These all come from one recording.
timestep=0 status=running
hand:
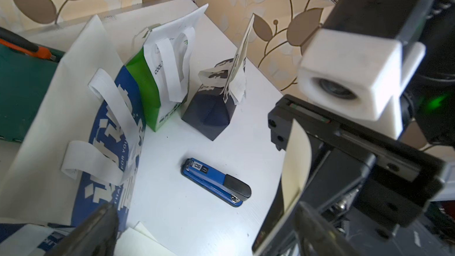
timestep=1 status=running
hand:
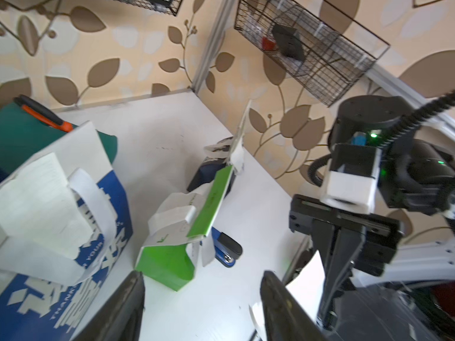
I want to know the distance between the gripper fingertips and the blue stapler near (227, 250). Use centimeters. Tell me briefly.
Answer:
roughly 39.1 centimeters
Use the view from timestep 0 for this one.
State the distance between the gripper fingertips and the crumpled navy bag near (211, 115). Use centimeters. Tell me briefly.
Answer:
Approximately 34.2 centimeters.
